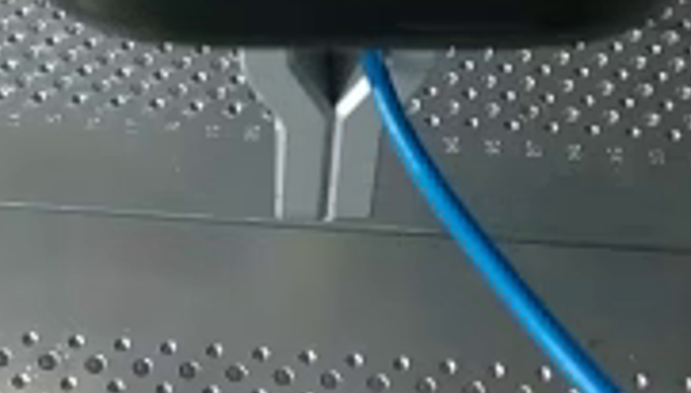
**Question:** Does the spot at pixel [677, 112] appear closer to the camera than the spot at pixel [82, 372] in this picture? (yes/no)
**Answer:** No

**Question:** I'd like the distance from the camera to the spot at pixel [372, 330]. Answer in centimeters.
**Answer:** 51.2 centimeters

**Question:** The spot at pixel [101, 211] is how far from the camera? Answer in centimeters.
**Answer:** 53.6 centimeters

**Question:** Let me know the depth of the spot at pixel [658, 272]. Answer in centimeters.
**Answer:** 54.5 centimeters

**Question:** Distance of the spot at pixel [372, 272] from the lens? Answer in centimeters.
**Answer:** 53.0 centimeters

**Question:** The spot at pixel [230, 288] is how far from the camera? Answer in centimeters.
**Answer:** 51.8 centimeters

